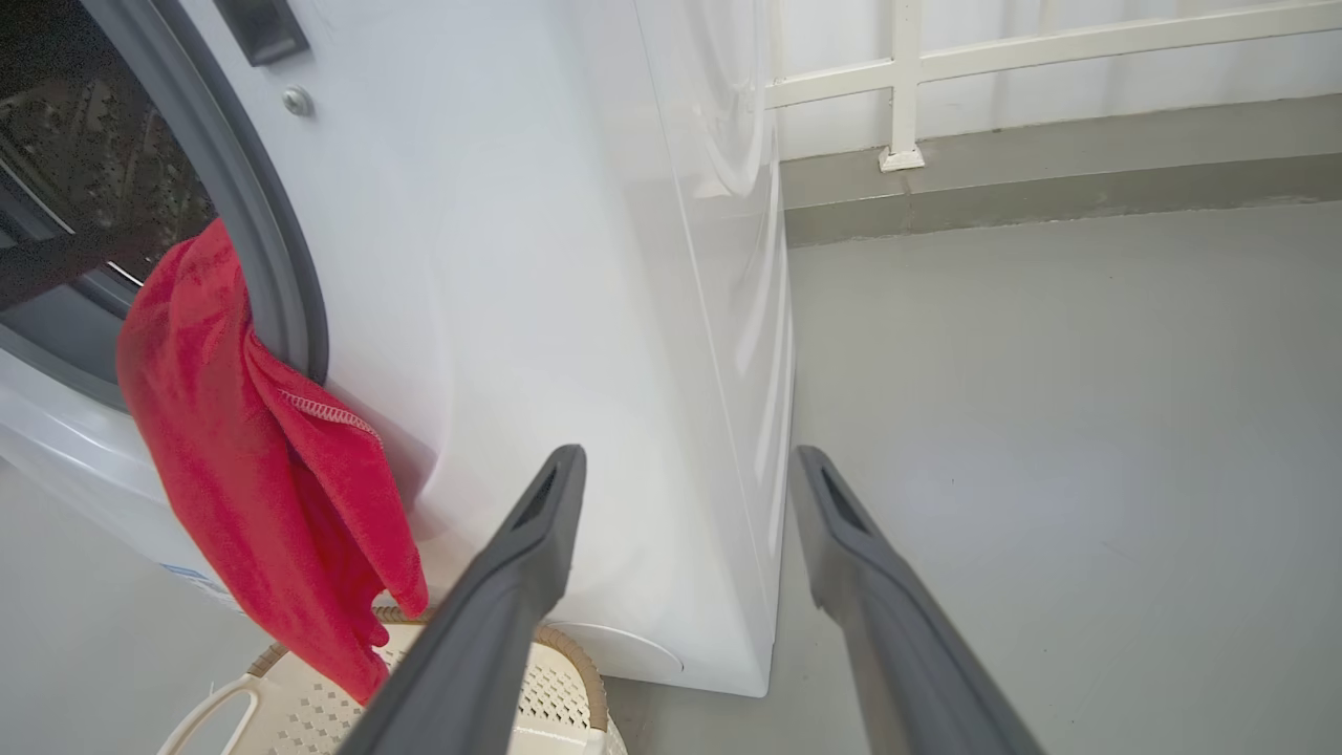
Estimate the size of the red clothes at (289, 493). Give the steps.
Actual size ≈ 21.6 cm
Edge pixels: (142, 291), (373, 609)
Size in the image = √((373 − 142)² + (609 − 291)²) = 393 px
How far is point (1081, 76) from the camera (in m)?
0.912
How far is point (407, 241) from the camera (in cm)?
17.6
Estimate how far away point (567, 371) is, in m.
0.183
